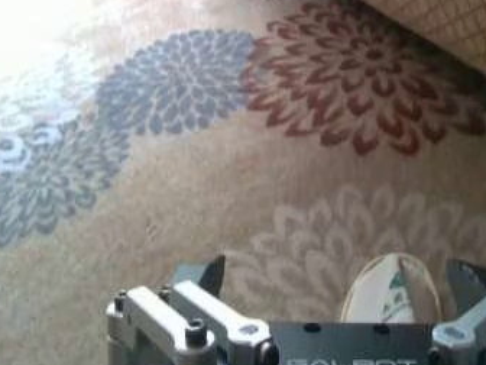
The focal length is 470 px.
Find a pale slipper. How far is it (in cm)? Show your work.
Position in the image: (395, 291)
Edges: (350, 288), (436, 288)
Span in the image = 436 − 350 = 86 px
Physical span ≈ 9.3 cm
Depth = focal length × physical span / span in the image = 470 × 9.3 / 86 = 50.8 cm
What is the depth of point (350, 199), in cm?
66.6
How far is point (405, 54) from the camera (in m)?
0.96
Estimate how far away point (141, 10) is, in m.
1.27
